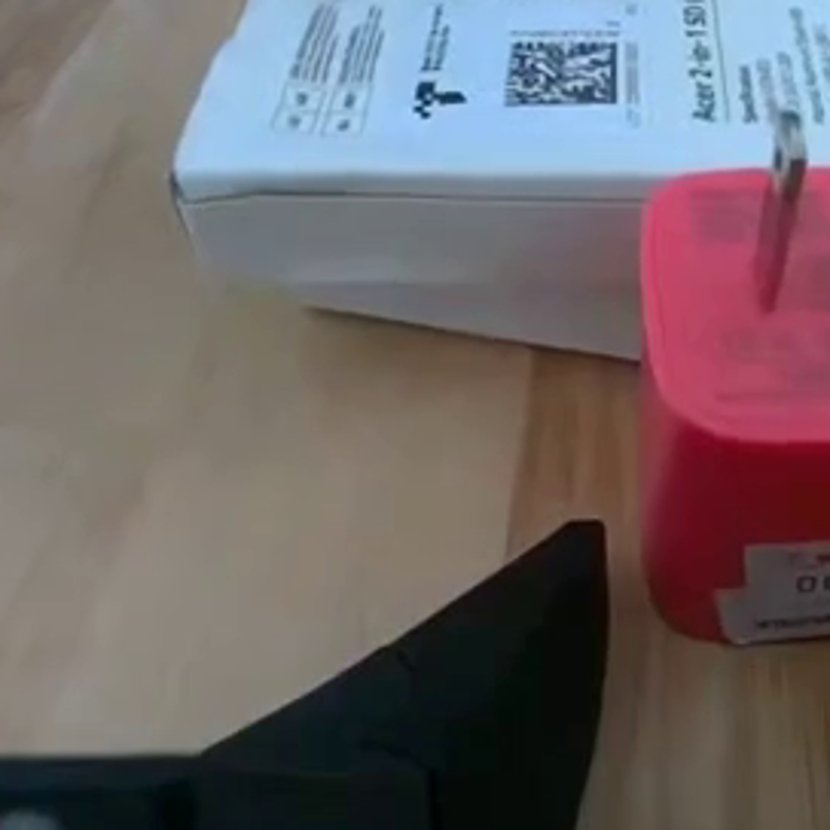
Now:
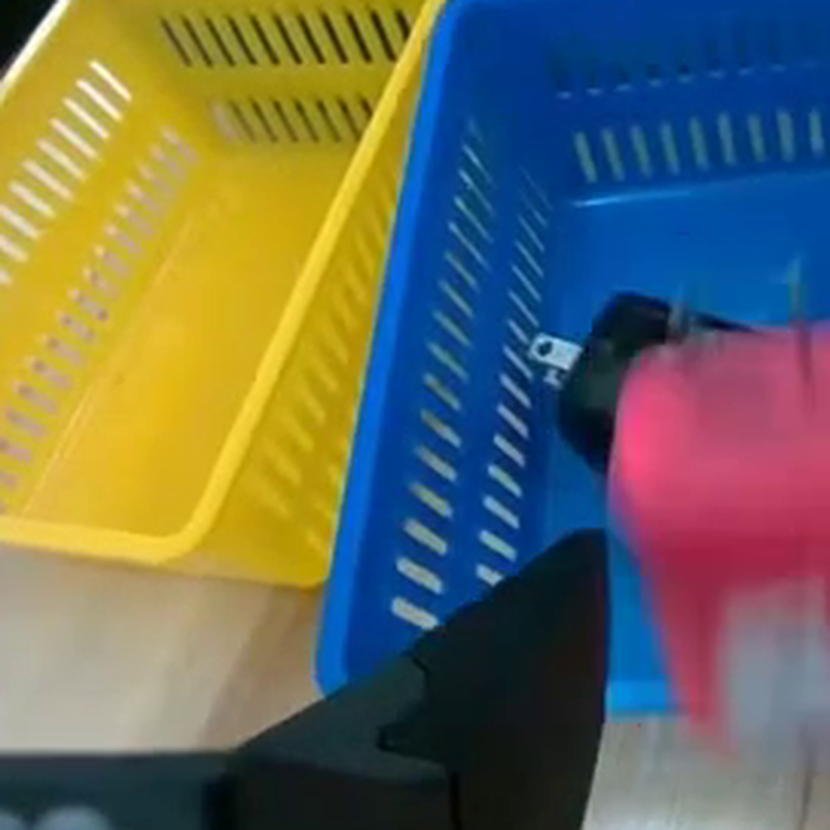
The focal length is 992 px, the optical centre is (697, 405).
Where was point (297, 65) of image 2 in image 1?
out of view
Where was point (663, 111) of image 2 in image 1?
out of view
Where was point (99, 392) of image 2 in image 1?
out of view
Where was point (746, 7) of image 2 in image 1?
out of view
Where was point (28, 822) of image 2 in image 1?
on the gripper
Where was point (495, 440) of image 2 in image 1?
out of view
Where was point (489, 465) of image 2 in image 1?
out of view
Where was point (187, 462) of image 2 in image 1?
out of view
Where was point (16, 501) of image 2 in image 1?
out of view
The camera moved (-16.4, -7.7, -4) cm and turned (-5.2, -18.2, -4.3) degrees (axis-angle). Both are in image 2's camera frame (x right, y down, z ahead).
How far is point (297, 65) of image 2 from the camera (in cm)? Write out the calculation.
Same point in image 1: out of view, so can't triangulate
Estimated depth: about 26.1 cm
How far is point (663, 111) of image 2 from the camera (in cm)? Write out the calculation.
Same point in image 1: out of view, so can't triangulate
Estimated depth: about 23.6 cm
